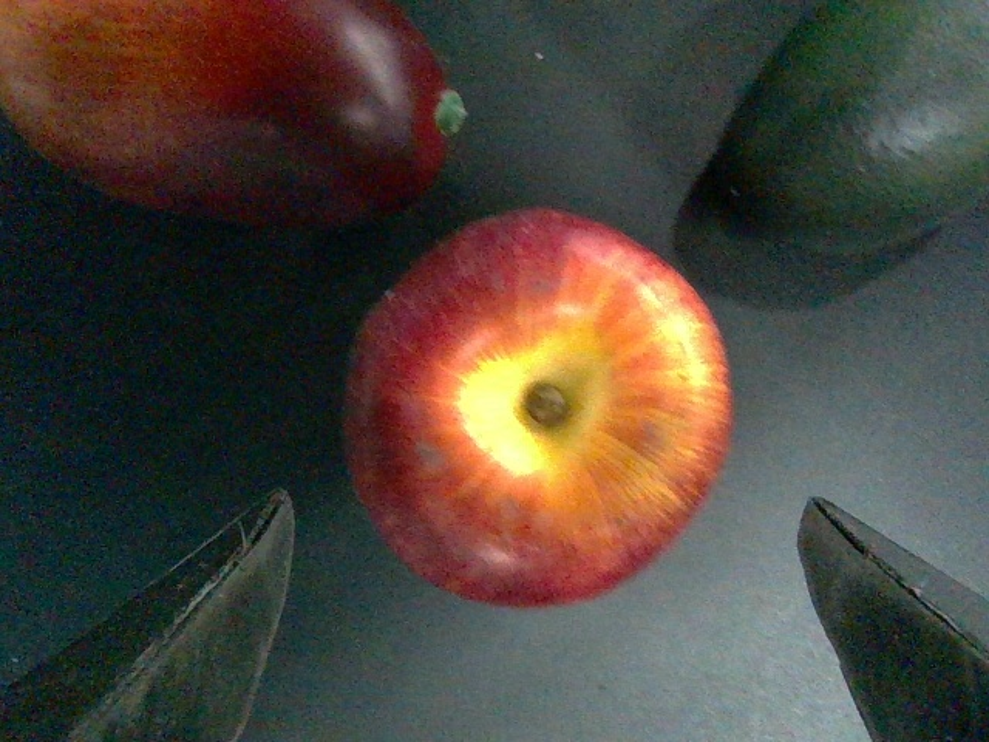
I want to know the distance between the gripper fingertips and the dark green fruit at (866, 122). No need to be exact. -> Distance is 10 centimeters.
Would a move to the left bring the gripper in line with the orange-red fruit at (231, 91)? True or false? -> True.
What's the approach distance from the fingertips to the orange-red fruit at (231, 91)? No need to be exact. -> The orange-red fruit at (231, 91): 5 centimeters.
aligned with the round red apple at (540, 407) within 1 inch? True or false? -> True.
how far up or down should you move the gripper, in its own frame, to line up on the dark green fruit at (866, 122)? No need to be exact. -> Move the gripper 5 centimeters up.
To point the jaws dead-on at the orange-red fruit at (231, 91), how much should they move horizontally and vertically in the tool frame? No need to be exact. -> You'd move 6 centimeters left and 6 centimeters up.
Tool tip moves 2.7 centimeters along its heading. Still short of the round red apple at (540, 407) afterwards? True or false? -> False.
